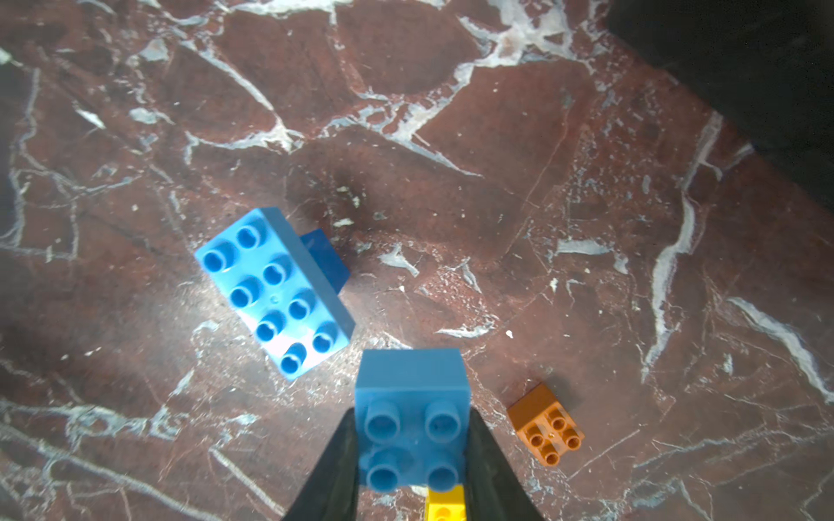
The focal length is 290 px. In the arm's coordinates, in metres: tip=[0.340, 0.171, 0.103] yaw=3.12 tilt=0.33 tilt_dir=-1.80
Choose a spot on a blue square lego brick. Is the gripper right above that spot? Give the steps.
Blue square lego brick: at (412, 386)
Spot straight below the gripper: (412, 422)
Error right in the image ≈ 0.000 m
Error up in the image ≈ 0.020 m
Image right, in the arm's axes = (cos(yaw), sin(yaw)) = (cos(3.12), sin(3.12)) = (-1.000, 0.022)
Image up, in the arm's axes = (-sin(yaw), cos(yaw)) = (-0.022, -1.000)
Move = error right × image right + error up × image up = 0.000 × (-1.000, 0.022) + 0.020 × (-0.022, -1.000) = (0.000, -0.020) m
New position = tip + move = (0.340, 0.171) + (0.000, -0.020) = (0.340, 0.151) m
Distance to move = √(0.000² + (-0.020)²) = 0.02000 m
Lined up (within 0.02 m)? 0.02000 ≥ 0.02, so no
